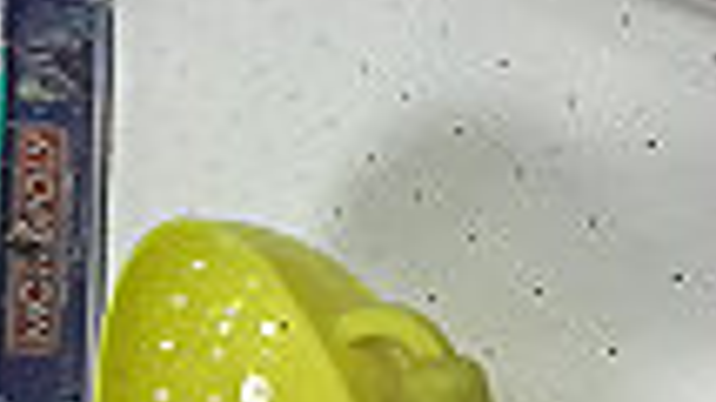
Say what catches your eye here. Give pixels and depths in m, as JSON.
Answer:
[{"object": "bowl", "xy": [250, 378], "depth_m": 0.184}]

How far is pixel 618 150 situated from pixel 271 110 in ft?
0.465

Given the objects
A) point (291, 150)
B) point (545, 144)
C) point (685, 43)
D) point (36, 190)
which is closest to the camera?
point (685, 43)

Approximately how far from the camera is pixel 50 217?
1.008 feet

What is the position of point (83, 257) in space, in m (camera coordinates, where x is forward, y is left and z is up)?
(0.317, 0.148, -0.031)

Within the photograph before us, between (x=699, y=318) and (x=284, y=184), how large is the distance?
153 mm

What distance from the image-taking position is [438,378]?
0.373 ft

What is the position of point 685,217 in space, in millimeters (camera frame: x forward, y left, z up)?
(158, -82, -4)

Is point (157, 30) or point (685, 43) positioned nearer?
point (685, 43)

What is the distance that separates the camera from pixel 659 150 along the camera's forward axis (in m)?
0.163

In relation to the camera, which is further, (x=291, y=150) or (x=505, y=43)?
(x=291, y=150)

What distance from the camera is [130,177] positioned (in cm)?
32.0

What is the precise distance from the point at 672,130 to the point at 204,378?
150 millimetres

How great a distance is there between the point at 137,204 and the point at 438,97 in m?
0.184

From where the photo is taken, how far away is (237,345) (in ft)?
0.603

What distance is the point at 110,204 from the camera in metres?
0.329

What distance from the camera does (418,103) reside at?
212 mm

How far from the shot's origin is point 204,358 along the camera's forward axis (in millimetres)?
185
